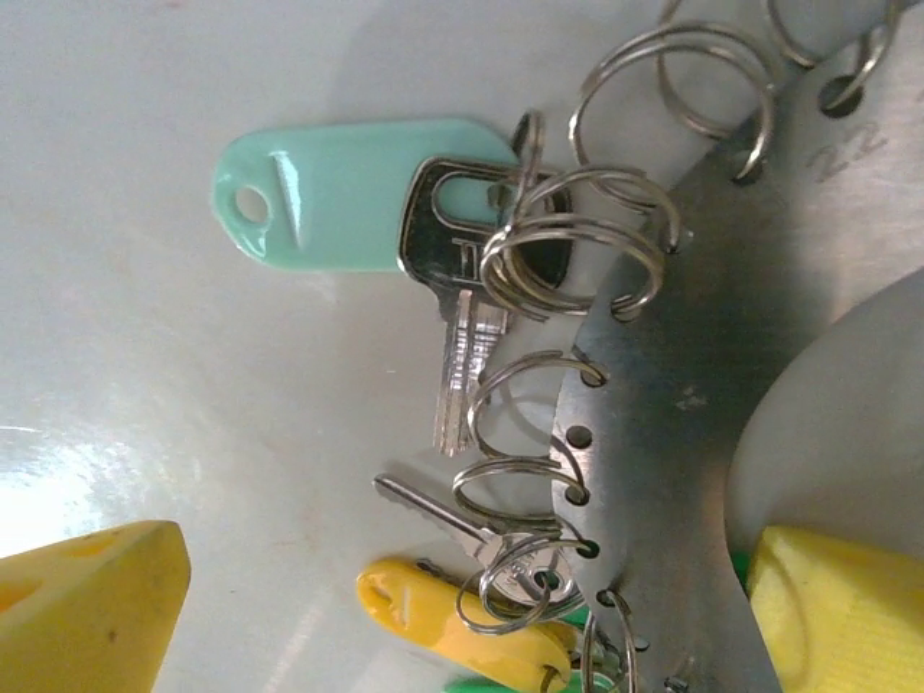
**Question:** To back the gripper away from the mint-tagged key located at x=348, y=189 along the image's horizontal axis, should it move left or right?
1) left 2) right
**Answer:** 2) right

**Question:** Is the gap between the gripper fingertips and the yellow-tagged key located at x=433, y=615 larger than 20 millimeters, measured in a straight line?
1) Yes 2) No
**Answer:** 1) Yes

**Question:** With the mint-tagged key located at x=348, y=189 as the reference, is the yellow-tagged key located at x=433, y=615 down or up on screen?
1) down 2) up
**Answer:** 1) down

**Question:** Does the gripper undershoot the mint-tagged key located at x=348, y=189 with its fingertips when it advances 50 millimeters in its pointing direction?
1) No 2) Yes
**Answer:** 1) No

